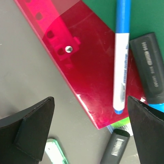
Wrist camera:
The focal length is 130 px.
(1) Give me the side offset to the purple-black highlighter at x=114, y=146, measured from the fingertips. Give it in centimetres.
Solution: 3.5 centimetres right
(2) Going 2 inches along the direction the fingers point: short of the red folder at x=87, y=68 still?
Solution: no
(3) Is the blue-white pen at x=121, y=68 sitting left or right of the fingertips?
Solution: right
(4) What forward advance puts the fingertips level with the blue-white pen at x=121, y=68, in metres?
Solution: 0.020 metres
